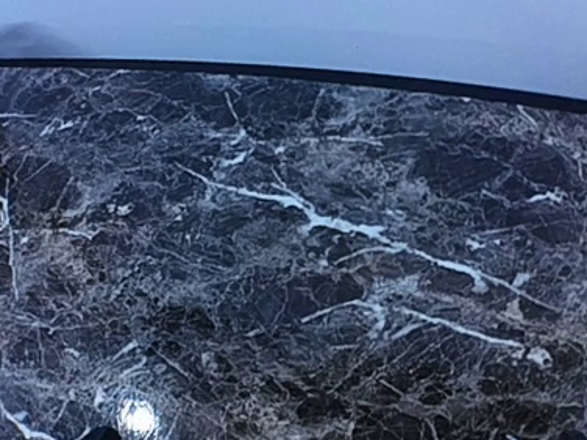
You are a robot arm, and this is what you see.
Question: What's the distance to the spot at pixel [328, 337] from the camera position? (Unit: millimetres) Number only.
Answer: 349

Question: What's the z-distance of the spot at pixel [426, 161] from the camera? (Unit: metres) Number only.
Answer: 0.408

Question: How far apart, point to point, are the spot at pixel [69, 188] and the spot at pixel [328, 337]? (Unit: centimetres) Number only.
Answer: 29.4

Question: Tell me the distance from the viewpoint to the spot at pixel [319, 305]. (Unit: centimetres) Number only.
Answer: 36.3

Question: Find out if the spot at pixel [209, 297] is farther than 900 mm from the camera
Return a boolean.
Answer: false

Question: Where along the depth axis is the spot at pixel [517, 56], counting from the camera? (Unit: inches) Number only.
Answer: 16.4

